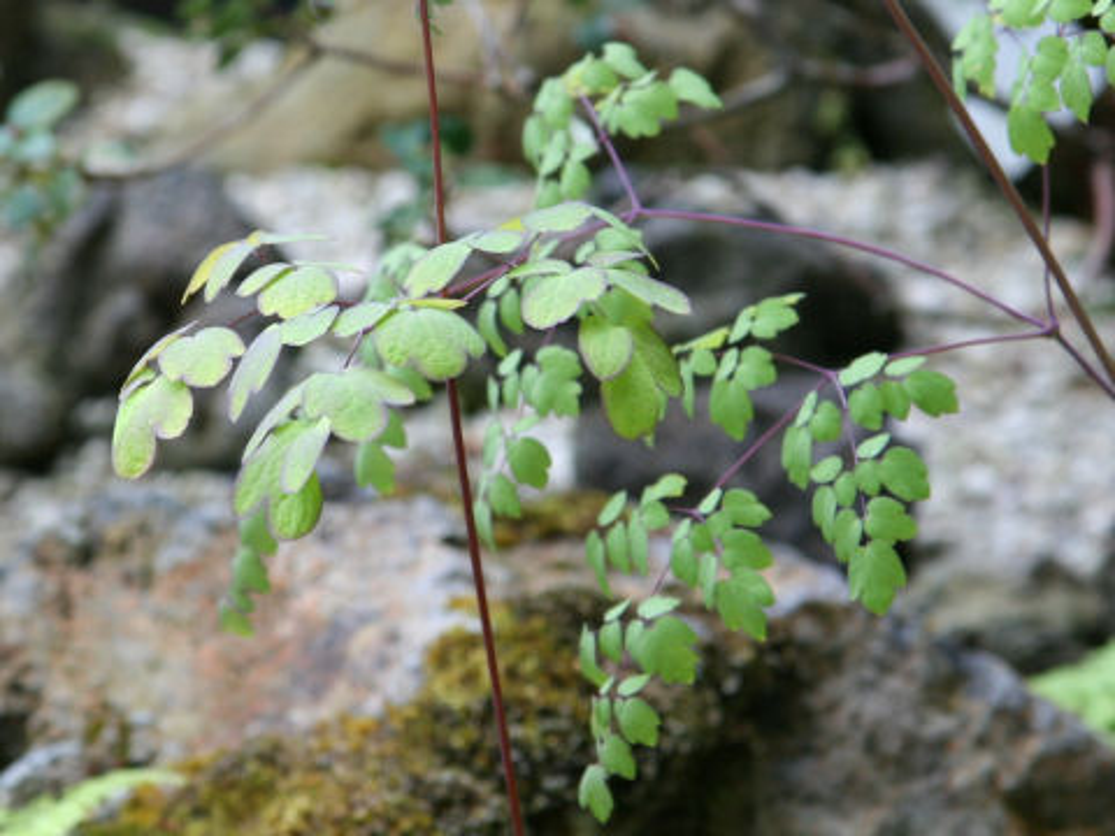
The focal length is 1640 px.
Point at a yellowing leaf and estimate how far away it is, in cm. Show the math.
Location: (147, 423)
Edges: (117, 472), (177, 384)
Span in the image = sqrt((177 - 117)^2 + (472 - 384)^2) = 107 px
Real span: about 2.2 cm
Depth = focal length * real span / span in the image = 1640 * 2.2 / 107 = 33.7 cm
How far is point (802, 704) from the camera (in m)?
0.588
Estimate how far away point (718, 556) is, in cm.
39.1
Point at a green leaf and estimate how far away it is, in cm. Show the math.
Location: (428, 342)
Edges: (372, 335), (482, 349)
Span in the image = sqrt((482 - 372)^2 + (349 - 335)^2) = 111 px
Real span: about 2.1 cm
Depth = focal length * real span / span in the image = 1640 * 2.1 / 111 = 31.0 cm
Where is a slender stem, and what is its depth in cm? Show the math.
Location: (844, 242)
Edges: (639, 210), (1044, 326)
Span in the image = sqrt((1044 - 639)^2 + (326 - 210)^2) = 421 px
Real span: about 10.0 cm
Depth = focal length * real span / span in the image = 1640 * 10.0 / 421 = 39.0 cm
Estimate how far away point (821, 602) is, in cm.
59.8
